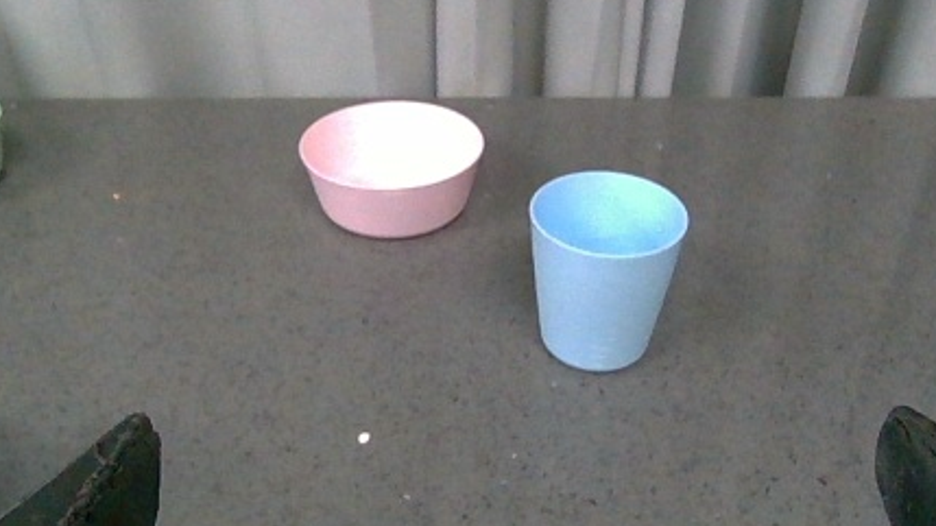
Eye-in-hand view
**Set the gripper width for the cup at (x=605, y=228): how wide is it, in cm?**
6.7

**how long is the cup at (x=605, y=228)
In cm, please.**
10.6

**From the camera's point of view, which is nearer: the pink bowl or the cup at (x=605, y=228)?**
cup

